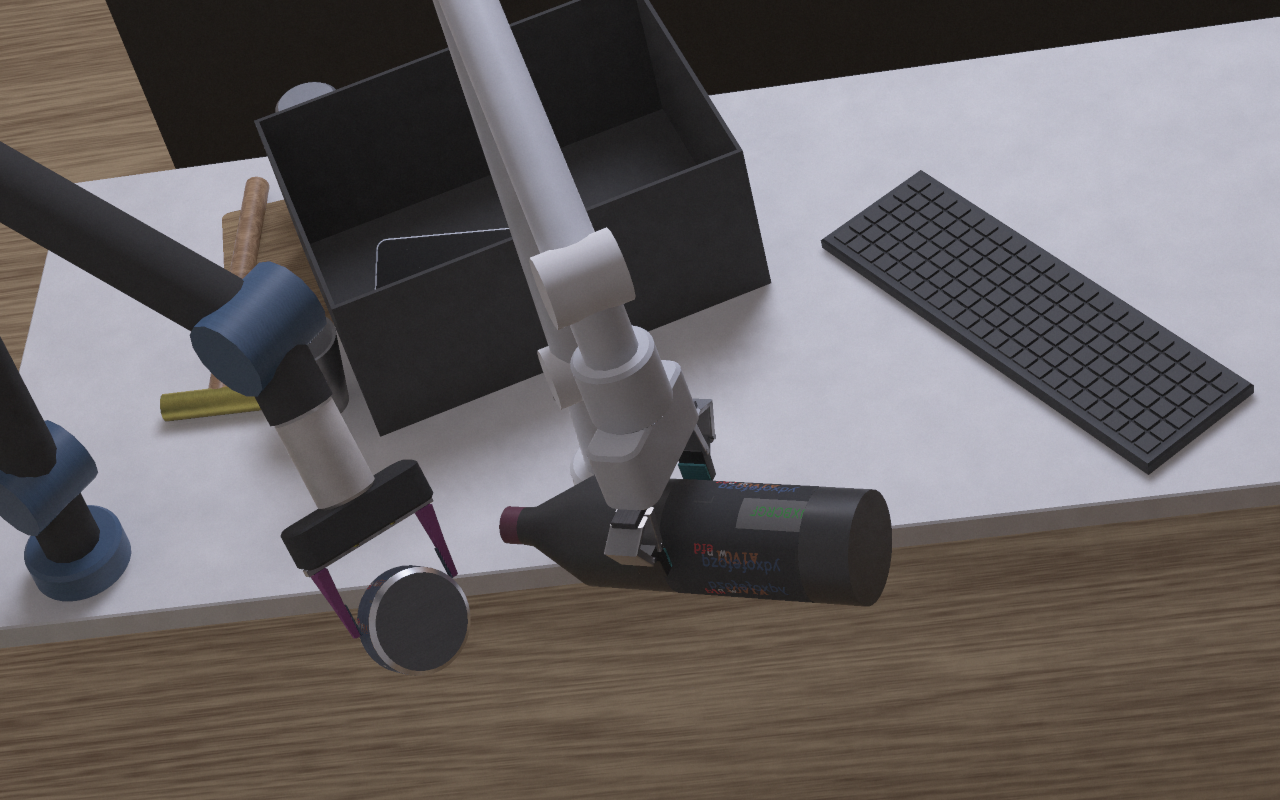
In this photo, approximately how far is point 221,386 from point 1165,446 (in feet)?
2.94

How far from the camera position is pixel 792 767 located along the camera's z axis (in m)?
3.15

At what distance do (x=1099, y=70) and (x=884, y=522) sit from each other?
32.80 inches

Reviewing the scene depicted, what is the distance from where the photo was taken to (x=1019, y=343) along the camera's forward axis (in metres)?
2.47

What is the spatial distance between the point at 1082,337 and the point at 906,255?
0.671 feet

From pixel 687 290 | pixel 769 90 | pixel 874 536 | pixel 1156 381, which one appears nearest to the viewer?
pixel 874 536

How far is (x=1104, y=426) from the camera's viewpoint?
7.809 feet

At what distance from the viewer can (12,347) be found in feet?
12.85

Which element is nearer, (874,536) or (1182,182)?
(874,536)

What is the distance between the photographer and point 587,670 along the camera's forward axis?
3.31 meters

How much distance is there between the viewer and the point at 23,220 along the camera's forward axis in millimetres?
2075

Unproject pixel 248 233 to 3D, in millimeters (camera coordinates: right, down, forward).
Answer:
(-397, -169, 2763)

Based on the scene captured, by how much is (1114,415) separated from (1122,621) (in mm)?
872

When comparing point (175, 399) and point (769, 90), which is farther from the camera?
point (769, 90)

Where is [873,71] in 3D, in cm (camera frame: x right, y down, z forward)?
(27.6, -38.8, 322.0)

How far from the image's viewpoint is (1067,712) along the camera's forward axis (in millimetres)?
3130

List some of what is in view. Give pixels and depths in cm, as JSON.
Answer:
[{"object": "can", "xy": [414, 620], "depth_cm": 211.7}]

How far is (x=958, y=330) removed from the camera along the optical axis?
2494mm
